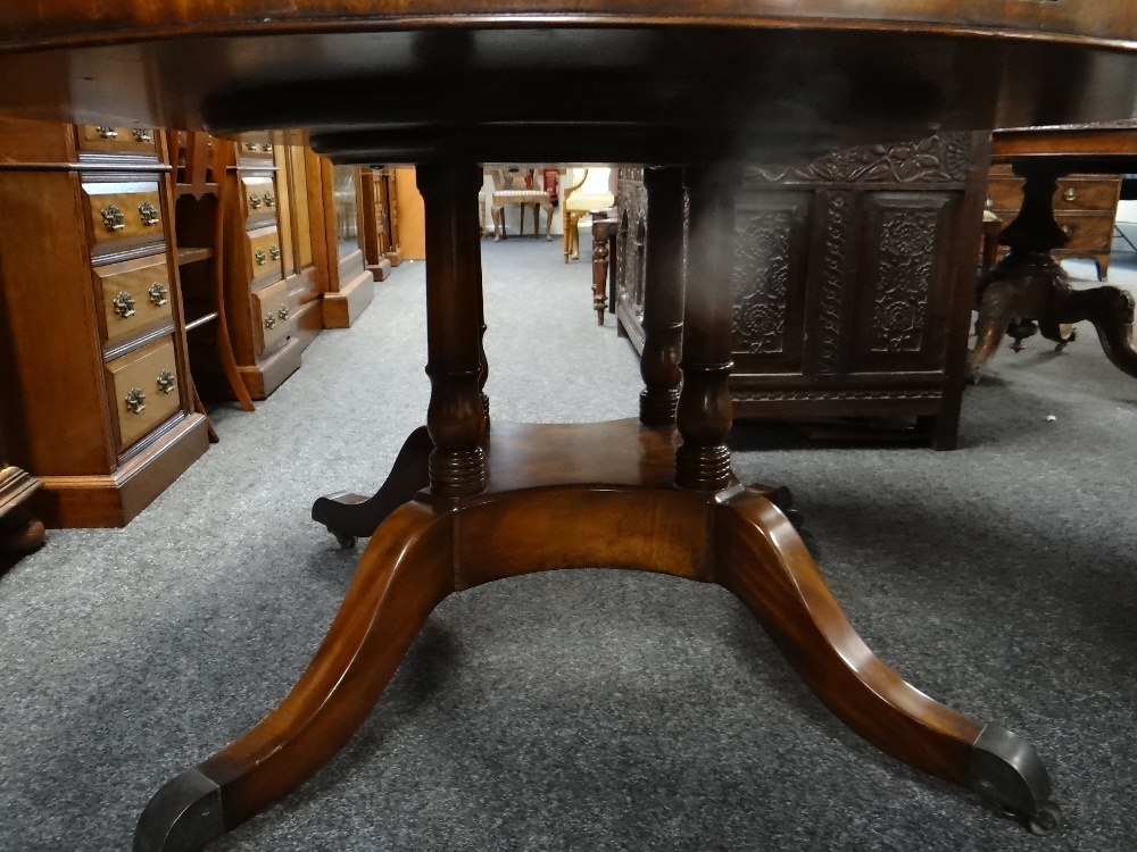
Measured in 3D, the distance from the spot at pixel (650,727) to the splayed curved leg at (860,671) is twenty-three centimetres.
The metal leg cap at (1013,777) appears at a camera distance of one hundred twenty-one centimetres.
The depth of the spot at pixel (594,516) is one hundred forty-six centimetres.
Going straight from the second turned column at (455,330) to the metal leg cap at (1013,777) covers seventy-one centimetres.
